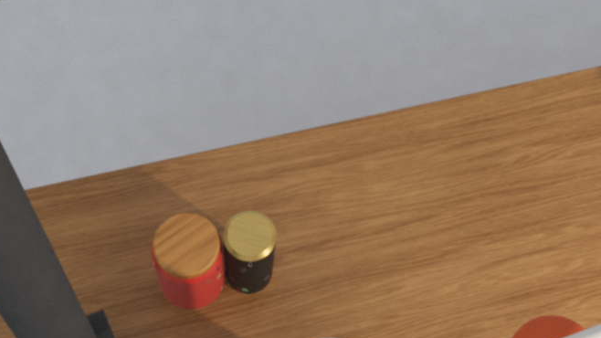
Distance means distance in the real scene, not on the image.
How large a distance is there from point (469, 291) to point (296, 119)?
3.384 ft

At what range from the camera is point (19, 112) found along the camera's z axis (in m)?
2.070

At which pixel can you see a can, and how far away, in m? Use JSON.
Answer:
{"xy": [248, 251], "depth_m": 0.983}

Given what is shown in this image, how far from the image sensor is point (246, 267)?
1.003m

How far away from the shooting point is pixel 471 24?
2.215 meters

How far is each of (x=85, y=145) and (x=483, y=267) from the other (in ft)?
3.734

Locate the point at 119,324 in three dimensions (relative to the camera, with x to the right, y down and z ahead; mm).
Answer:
(-197, 169, 1083)

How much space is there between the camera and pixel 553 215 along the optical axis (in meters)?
1.161

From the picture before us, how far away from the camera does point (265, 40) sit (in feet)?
7.113

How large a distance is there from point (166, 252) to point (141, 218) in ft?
0.521

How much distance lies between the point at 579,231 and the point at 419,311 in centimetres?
21.6

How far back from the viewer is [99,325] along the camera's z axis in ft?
2.914

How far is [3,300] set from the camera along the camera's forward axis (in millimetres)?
716

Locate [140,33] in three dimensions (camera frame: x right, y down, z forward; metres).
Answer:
(-0.347, -0.294, 2.157)

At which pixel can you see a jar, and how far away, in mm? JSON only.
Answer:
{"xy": [188, 260], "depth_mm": 979}

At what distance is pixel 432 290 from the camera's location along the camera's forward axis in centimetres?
111.8
